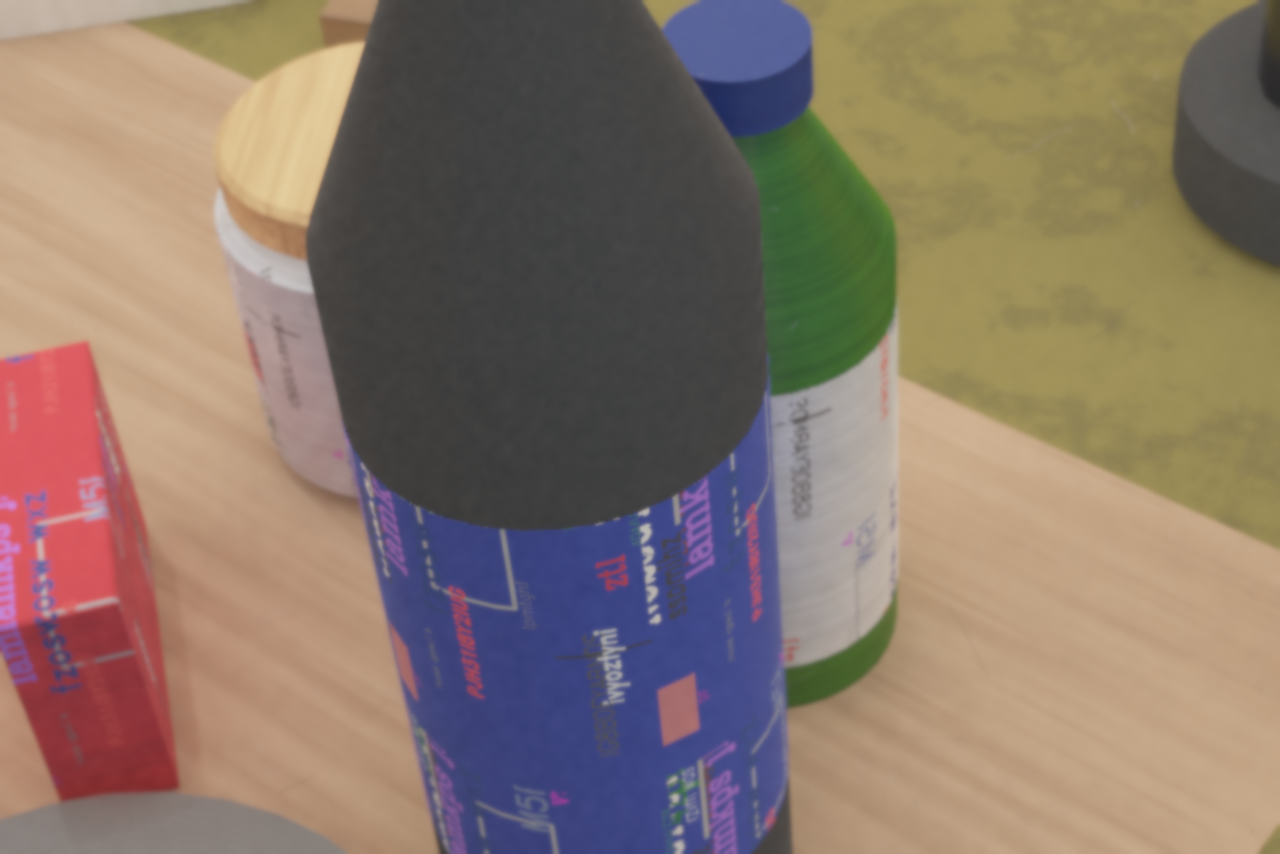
- Looking at this photo, what's the depth of the box at (x=79, y=583)?
- That's 20.0 inches.
- ok so the spot at (x=784, y=583) and the spot at (x=603, y=499), which one is further away from the camera in this shot
- The spot at (x=784, y=583) lies farther out.
- Between the spot at (x=457, y=629) and the spot at (x=50, y=807), how much farther out is the latter?
- The gap is 4.4 inches.
- Let me know the depth of the spot at (x=20, y=391).
- Its depth is about 21.8 inches.
- 38 inches — is the spot at (x=1181, y=392) closer than that to the camera?
- Yep.
- What's the 3D distance the spot at (x=784, y=583) to the box at (x=79, y=583)?
- Roughly 6.0 inches in a straight line.
- What's the distance from my viewpoint to the spot at (x=652, y=585)?
- I'd say 15.9 inches.
- Measure the straight-line distance from the spot at (x=457, y=629) to the spot at (x=1181, y=392).
- My estimate is 10.7 inches.
